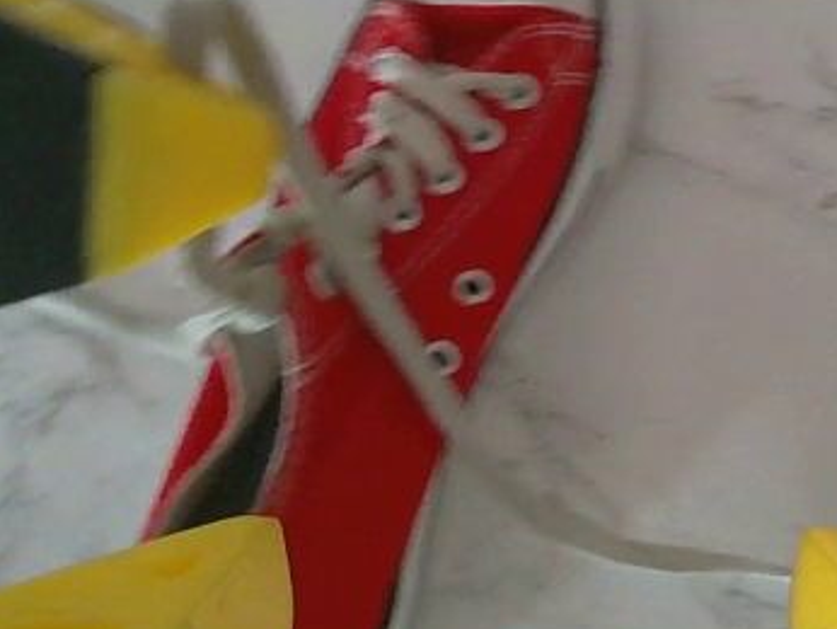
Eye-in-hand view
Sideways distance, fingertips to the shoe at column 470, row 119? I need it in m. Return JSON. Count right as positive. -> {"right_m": -0.019}
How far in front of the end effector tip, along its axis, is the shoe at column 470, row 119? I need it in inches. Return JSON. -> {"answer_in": 6.3}
